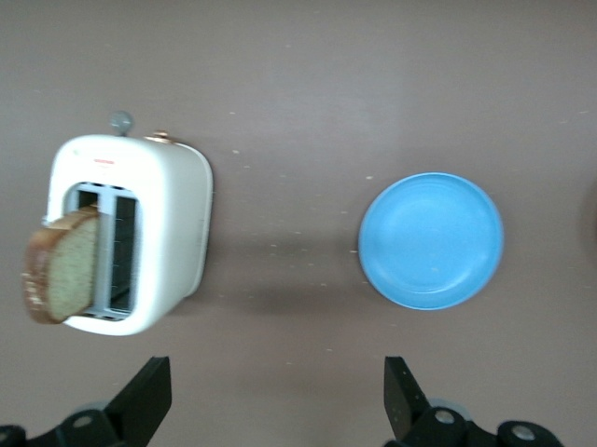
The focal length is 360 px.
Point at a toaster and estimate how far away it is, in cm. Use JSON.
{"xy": [147, 185], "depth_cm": 37.5}
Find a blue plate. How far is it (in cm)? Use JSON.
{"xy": [432, 235], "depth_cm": 52.4}
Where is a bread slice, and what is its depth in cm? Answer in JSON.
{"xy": [59, 274], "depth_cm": 33.7}
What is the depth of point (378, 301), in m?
0.55
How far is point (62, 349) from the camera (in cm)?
58.5
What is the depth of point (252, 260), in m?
0.55
